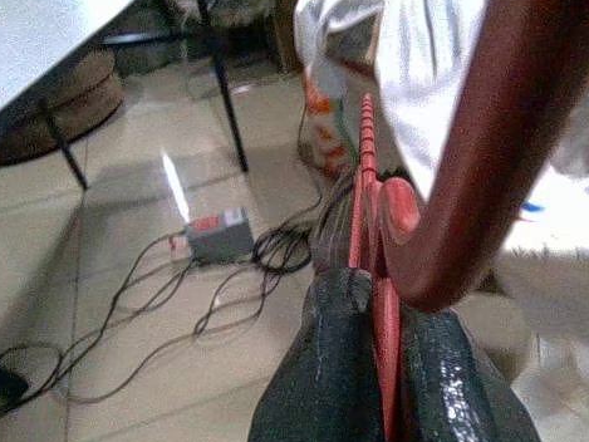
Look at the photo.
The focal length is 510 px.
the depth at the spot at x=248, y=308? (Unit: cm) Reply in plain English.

The z-distance from the camera to the spot at x=248, y=308 is 119.7 centimeters.

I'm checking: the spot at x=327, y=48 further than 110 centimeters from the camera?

no

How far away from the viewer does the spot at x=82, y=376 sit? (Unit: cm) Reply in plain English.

The depth of the spot at x=82, y=376 is 110.6 centimeters.

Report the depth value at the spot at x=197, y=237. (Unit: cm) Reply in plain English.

Looking through the camera, the spot at x=197, y=237 is about 128.7 centimeters away.

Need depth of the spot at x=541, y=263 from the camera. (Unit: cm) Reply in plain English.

The distance from the camera to the spot at x=541, y=263 comes out to 30.9 centimeters.

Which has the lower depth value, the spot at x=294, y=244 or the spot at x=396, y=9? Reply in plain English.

In the depth comparison of the spot at x=294, y=244 and the spot at x=396, y=9, the closer one is the spot at x=396, y=9.

